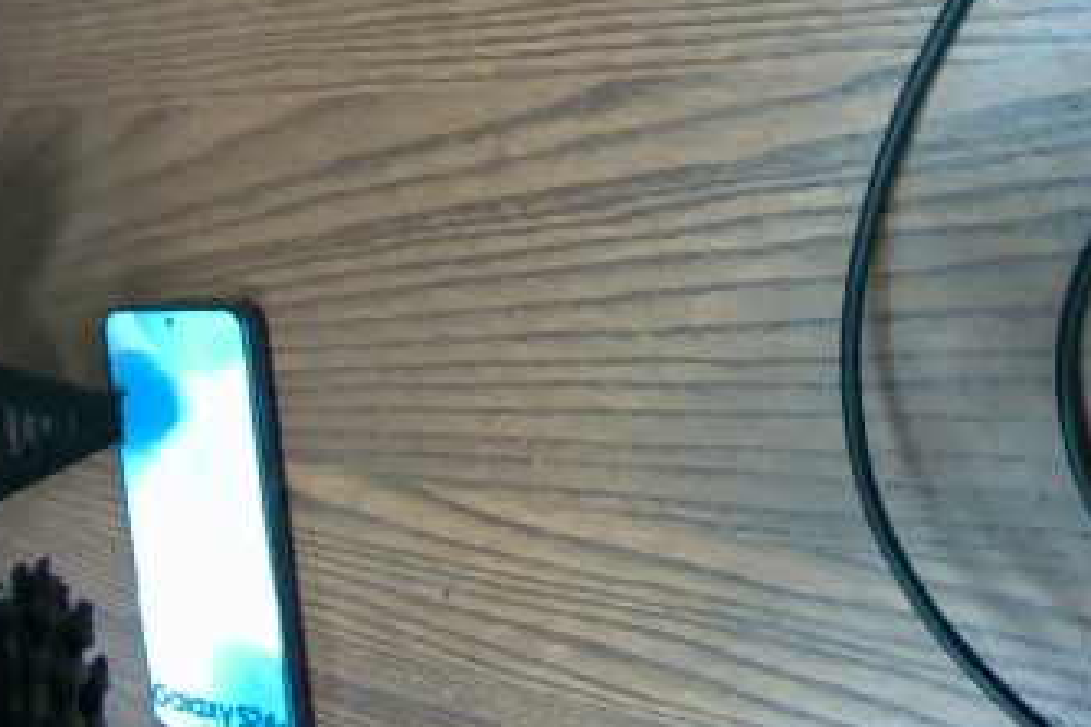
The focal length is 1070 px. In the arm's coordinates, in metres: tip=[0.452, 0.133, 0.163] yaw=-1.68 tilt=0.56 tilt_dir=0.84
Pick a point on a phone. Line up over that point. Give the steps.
Phone: at (191, 371)
Where the gripper would land: (959, 327)
Offset right in the image ≈ -0.247 m
Offset up in the image ≈ -0.038 m
Image right, in the arm's axes = (cos(yaw), sin(yaw)) = (cos(-1.68), sin(-1.68)) = (-0.109, -0.994)
Image up, in the arm's axes = (-sin(yaw), cos(yaw)) = (0.994, -0.109)
Move = offset right × image right + offset up × image up = -0.247 × (-0.109, -0.994) + (-0.038) × (0.994, -0.109) = (-0.011, 0.250) m
Goal = tip + move = (0.452, 0.133) + (-0.011, 0.250) = (0.441, 0.383) m
Length of the move = √((-0.011)² + 0.250²) = 0.250 m
Lined up already (within 0.02 m)? 0.250 ≥ 0.02, so no
